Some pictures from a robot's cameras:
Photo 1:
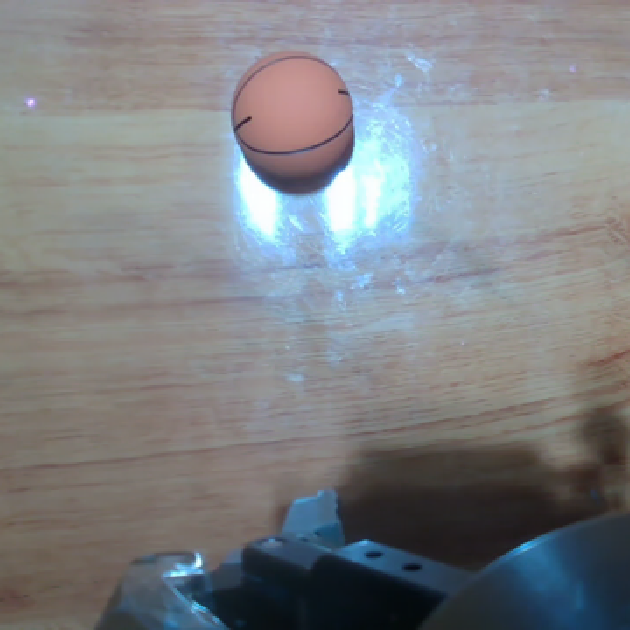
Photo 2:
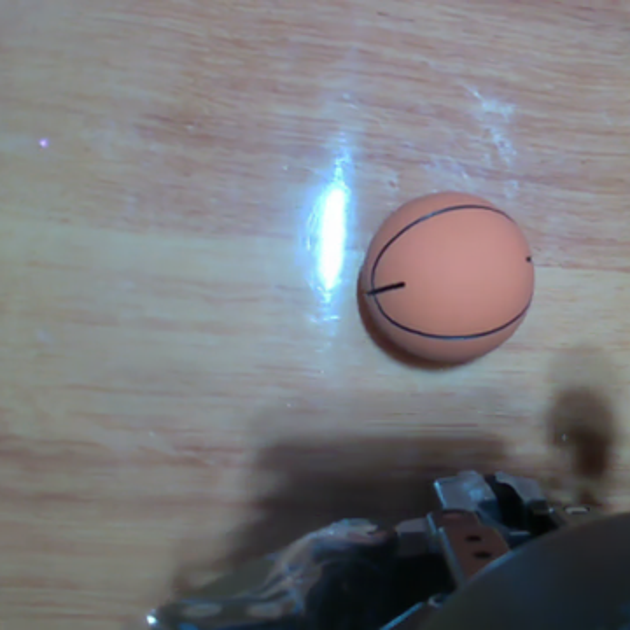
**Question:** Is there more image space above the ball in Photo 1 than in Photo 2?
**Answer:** No

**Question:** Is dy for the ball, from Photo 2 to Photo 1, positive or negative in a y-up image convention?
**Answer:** Positive

